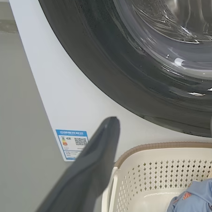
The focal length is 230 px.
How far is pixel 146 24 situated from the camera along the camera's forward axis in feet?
1.239

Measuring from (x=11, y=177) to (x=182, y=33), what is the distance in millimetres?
521

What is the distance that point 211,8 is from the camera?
36.1cm

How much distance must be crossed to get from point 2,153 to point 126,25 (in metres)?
0.506

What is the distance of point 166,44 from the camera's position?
0.394 meters

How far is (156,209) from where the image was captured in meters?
0.532

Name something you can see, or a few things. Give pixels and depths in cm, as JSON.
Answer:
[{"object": "blue energy sticker", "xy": [72, 142], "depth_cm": 57.5}]

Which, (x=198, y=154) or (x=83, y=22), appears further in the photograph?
(x=198, y=154)

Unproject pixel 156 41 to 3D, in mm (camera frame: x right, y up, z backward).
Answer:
(84, 111, -390)

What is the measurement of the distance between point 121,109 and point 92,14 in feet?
0.654

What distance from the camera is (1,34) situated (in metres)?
1.275

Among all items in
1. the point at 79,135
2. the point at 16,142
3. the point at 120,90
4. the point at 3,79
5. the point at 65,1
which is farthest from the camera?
the point at 3,79

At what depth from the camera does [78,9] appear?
34.5 centimetres

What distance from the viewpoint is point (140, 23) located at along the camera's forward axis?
0.374 meters

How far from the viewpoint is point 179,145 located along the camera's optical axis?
48.6cm

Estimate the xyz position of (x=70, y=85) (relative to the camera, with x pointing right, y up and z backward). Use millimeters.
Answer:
(-62, 38, -460)

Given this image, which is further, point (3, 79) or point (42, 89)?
point (3, 79)

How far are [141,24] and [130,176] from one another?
31.2 cm
